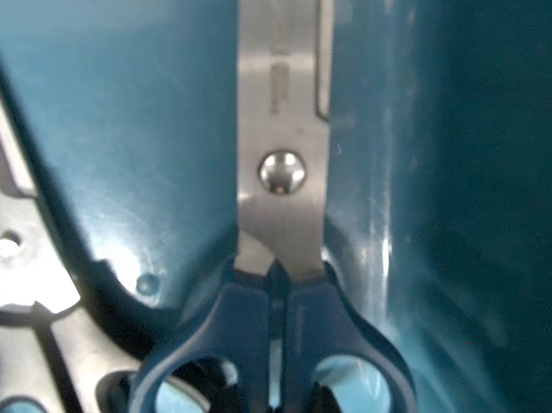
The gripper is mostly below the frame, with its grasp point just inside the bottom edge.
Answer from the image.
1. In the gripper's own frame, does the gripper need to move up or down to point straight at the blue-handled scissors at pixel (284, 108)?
Up.
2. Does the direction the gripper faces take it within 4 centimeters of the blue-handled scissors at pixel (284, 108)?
No.
